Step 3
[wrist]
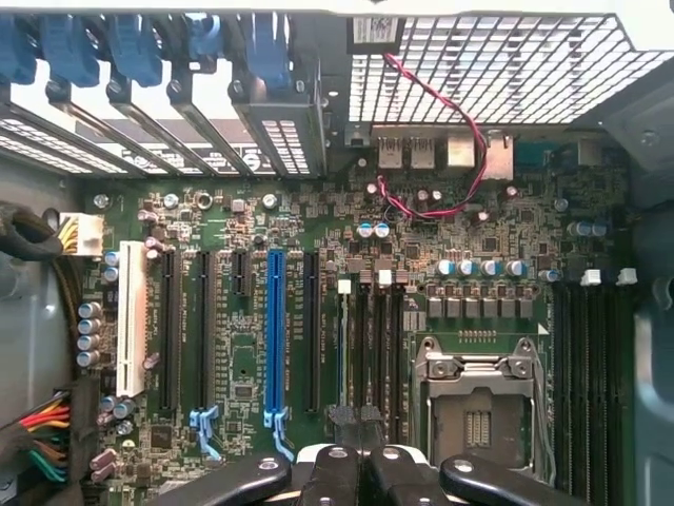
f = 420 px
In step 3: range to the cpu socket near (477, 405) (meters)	0.236
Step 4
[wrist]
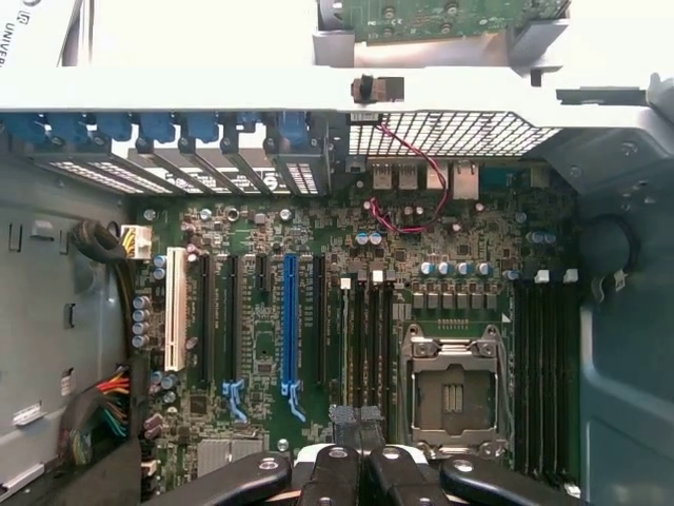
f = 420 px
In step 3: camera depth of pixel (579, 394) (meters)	0.234
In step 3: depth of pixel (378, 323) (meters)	0.239
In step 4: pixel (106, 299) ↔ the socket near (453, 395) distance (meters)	0.250
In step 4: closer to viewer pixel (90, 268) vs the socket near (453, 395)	pixel (90, 268)
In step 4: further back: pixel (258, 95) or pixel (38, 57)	pixel (38, 57)
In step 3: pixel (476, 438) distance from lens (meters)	0.236
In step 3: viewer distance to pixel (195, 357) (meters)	0.239
